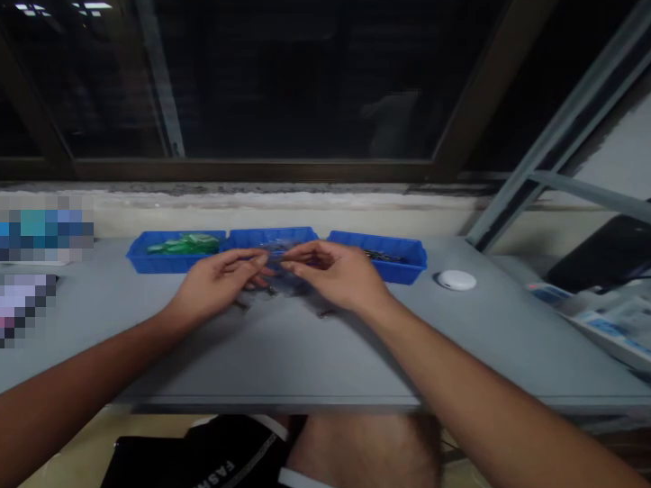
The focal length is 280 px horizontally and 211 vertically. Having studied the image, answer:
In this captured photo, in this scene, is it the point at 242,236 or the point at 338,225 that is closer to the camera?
the point at 242,236

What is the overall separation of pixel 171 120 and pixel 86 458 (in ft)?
4.270

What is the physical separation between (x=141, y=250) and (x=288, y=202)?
299 millimetres

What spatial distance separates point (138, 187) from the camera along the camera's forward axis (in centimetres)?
50.4

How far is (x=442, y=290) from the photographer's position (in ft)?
1.513

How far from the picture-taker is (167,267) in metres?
0.402

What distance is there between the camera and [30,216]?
15.66 inches

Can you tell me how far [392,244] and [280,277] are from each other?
0.208 metres

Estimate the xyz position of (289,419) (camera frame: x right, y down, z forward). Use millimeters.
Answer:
(-53, 368, 408)

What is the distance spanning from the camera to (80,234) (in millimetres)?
450

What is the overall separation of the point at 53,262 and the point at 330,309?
18.90 inches

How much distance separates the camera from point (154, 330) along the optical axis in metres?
0.245

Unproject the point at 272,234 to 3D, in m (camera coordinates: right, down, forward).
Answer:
(-0.096, -0.023, 0.507)

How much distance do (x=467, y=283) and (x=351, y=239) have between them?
0.192 metres

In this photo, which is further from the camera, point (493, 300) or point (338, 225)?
point (338, 225)

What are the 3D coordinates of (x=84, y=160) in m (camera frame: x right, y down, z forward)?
(-0.440, -0.208, 0.467)

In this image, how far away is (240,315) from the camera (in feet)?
1.139

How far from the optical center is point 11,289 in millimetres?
318

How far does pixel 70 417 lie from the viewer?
0.589 ft

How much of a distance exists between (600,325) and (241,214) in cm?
61.8
